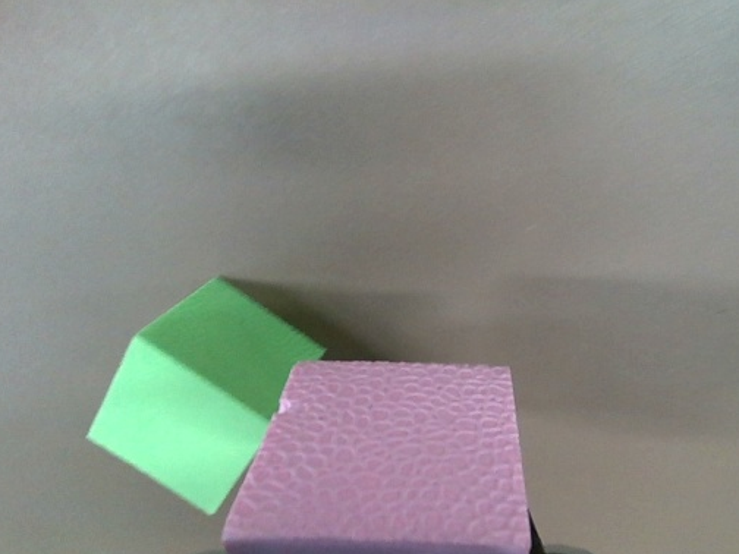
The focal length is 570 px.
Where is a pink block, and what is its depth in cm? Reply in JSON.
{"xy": [377, 525], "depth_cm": 10.9}
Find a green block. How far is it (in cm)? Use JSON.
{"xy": [191, 397], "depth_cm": 21.4}
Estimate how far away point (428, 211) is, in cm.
23.3
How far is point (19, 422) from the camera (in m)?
0.321
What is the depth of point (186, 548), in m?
0.343
